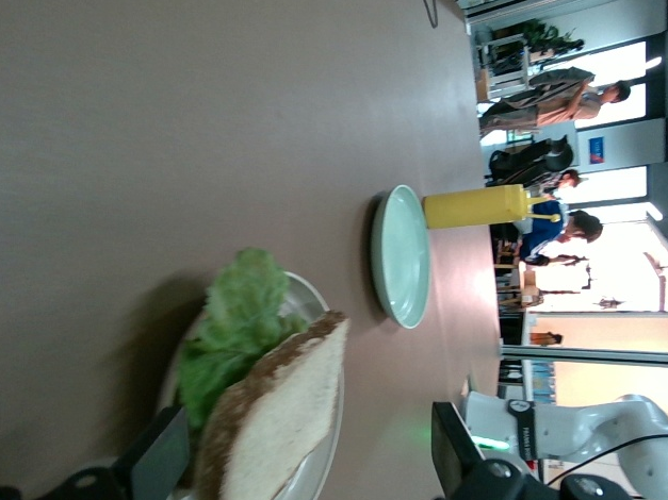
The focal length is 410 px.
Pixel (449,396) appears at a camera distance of 0.844m.
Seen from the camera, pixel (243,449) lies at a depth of 0.216m.
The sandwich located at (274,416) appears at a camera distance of 0.235m.
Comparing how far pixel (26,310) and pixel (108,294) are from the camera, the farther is pixel (108,294).
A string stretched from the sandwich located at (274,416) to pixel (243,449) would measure 0.025m.
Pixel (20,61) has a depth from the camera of 0.192m.
